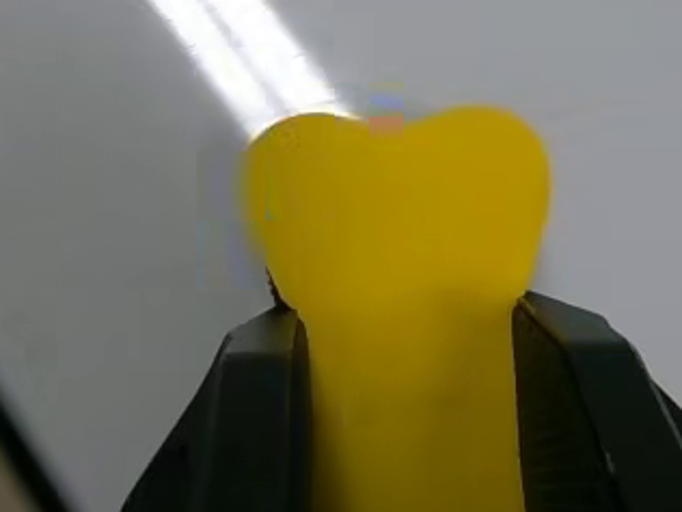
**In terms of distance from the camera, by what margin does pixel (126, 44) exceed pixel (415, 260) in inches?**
1

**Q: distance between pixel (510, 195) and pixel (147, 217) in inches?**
2

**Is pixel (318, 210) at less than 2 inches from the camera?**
no

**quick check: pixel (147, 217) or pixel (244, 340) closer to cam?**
pixel (244, 340)

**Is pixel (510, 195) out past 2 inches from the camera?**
yes

